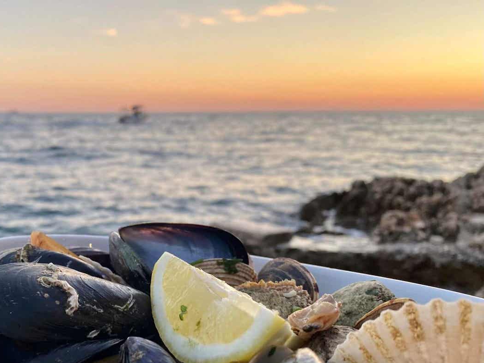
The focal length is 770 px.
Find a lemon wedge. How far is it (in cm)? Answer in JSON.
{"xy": [210, 318], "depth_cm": 27.1}
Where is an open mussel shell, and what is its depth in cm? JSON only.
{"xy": [58, 304], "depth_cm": 27.4}
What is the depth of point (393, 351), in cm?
24.2
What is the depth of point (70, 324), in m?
0.275
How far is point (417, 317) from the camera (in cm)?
24.3
